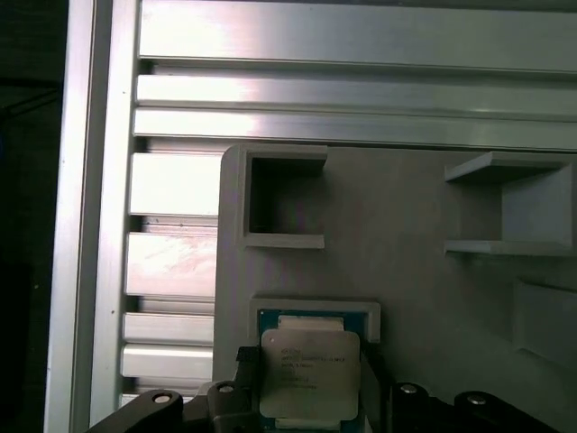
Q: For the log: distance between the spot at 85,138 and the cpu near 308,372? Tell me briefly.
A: The estimated distance from the cpu near 308,372 to the spot at 85,138 is 15.6cm.
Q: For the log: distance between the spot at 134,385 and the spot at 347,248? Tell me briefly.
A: The estimated distance from the spot at 347,248 to the spot at 134,385 is 12.6cm.
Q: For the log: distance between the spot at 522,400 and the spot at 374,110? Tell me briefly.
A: The estimated distance from the spot at 374,110 to the spot at 522,400 is 15.6cm.
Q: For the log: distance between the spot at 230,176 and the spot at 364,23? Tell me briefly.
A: The estimated distance from the spot at 364,23 to the spot at 230,176 is 10.3cm.
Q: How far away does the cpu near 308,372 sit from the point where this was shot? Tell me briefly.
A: Measured from the camera, the cpu near 308,372 is 15.0cm away.
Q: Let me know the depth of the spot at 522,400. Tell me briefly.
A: The camera sees the spot at 522,400 at a depth of 16.6cm.
